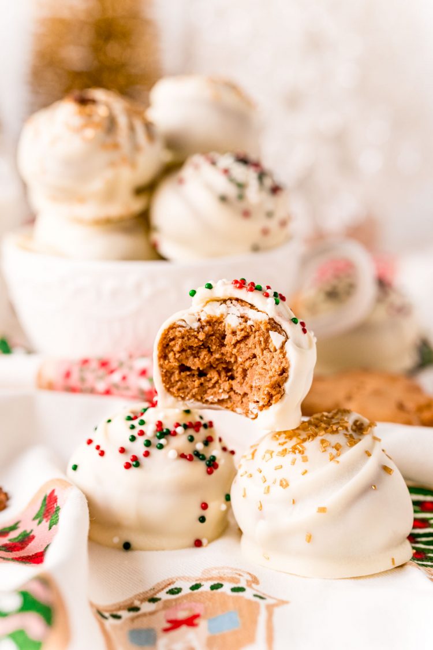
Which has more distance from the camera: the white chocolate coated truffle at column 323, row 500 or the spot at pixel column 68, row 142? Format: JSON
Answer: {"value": "spot at pixel column 68, row 142"}
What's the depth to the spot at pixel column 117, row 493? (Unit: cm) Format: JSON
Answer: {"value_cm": 21.6}
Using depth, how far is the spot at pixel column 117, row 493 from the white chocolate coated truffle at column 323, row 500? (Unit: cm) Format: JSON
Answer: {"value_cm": 4.2}
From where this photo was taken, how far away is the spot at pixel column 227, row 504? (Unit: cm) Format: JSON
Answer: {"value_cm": 22.2}
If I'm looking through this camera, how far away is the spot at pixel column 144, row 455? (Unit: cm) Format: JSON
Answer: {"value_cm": 21.7}
